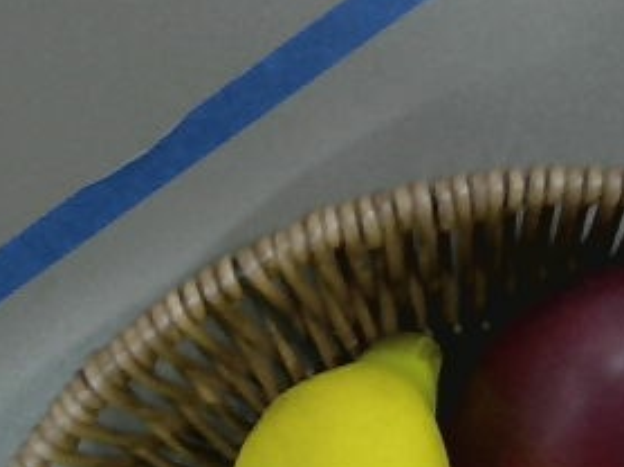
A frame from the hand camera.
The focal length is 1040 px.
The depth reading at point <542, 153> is 0.228m.
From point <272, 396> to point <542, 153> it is 0.078m.
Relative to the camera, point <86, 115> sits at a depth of 0.226m.
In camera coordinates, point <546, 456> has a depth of 0.182m.
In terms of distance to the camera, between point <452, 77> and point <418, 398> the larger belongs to point <452, 77>.
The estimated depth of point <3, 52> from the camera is 0.223m.
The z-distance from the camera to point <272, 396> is 0.221m.
